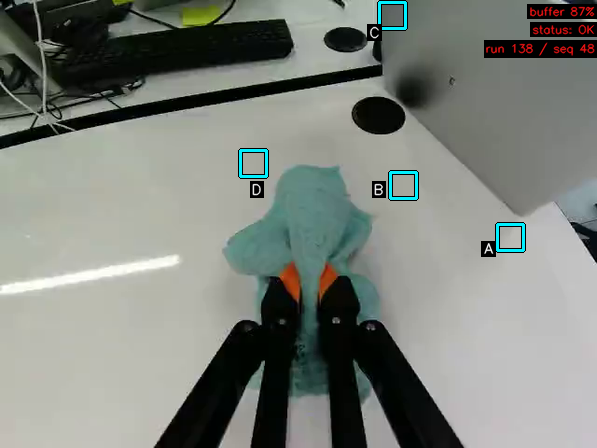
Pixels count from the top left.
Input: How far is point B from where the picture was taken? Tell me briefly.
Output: Point B has a depth from the camera of 319 mm.
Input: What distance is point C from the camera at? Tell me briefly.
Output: Point C sits 283 mm from the camera.
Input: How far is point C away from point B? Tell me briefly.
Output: Going straight from point C to point B covers 220 mm.
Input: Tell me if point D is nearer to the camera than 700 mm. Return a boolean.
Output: true
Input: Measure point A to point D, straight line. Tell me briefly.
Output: The direct distance between point A and point D works out to 367 mm.
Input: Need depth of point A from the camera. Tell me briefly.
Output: The distance from the camera to point A is 284 mm.
